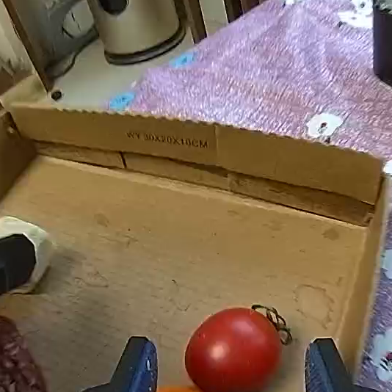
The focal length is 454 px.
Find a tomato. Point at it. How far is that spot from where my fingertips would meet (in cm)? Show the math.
Where the fingertips would meet: at (231, 357), depth ≈ 12.9 cm
Tomato: at (234, 352), depth ≈ 14.1 cm
Forward = object depth − fingertip depth = 14.1 − 12.9 = 1.2 cm
Right of the fingertips ≈ 0.1 cm
Down from the fingertips ≈ 0.1 cm
Total distance = √(forward² + right² + down²) = √(1.2² + 0.1² + 0.1²) = 1.2 cm
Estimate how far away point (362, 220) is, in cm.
19.1
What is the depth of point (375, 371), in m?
0.156
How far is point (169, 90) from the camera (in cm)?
27.1
